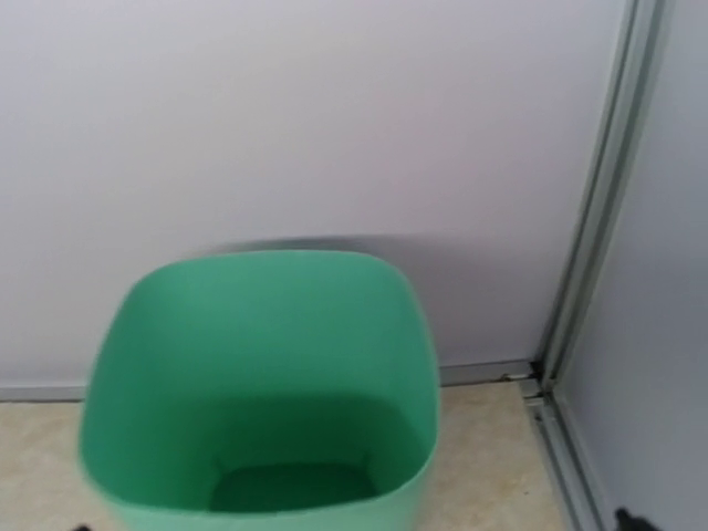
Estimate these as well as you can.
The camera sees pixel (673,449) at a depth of 17.6 inches.
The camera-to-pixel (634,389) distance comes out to 20.3 inches.
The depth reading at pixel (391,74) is 18.1 inches.
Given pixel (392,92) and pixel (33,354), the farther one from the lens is pixel (33,354).
